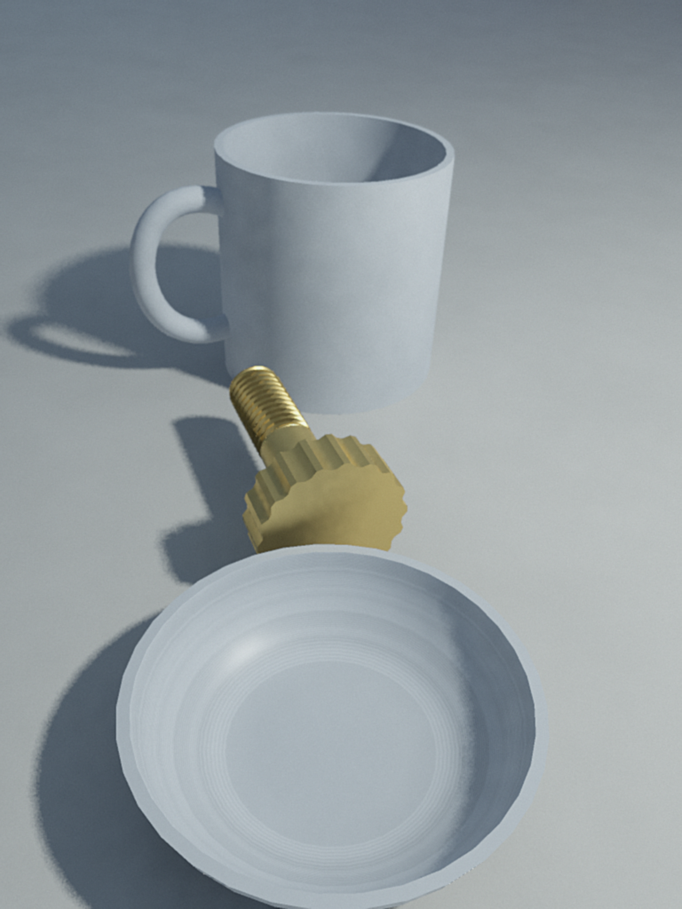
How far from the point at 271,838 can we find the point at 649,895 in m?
0.087

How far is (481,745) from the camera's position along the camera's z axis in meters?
0.208

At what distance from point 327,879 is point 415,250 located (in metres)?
0.214

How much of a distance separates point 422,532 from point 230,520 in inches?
2.58

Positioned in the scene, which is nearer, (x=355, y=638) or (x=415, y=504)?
(x=355, y=638)

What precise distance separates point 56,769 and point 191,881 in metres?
0.046

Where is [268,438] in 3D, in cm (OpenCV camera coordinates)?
(-2.4, -0.5, 27.3)

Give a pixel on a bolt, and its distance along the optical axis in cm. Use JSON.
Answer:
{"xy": [311, 477], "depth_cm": 23.4}

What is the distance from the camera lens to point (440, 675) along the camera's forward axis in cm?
22.6

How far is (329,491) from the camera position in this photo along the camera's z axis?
239 millimetres

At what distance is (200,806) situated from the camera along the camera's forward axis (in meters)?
0.193

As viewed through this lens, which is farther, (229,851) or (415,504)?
(415,504)

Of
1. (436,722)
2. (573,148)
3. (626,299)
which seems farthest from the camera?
(573,148)

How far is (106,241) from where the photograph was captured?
1.539 ft

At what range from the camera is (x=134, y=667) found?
0.202m

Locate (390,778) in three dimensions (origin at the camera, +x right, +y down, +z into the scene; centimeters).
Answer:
(1.2, 8.0, 20.6)

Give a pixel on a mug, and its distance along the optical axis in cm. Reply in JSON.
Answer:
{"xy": [317, 255], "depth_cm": 29.9}

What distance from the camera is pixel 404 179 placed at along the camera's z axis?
291mm

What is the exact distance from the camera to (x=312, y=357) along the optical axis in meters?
0.324
